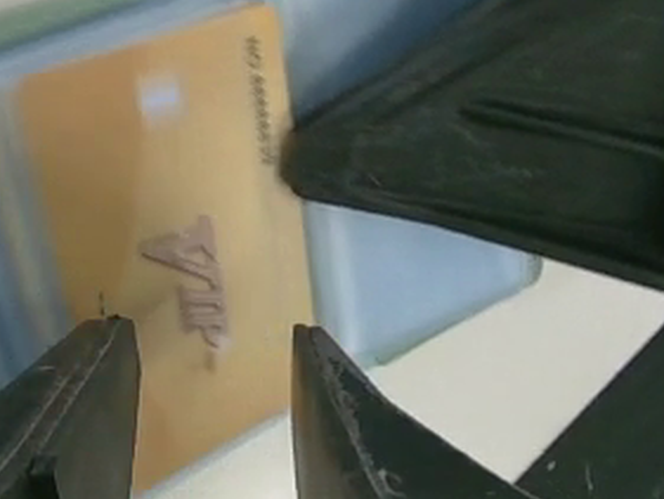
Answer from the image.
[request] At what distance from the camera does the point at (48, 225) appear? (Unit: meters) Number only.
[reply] 0.155
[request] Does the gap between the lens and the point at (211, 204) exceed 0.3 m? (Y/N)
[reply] N
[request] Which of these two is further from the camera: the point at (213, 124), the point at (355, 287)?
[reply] point at (355, 287)
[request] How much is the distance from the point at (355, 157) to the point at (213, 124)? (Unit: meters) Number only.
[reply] 0.027
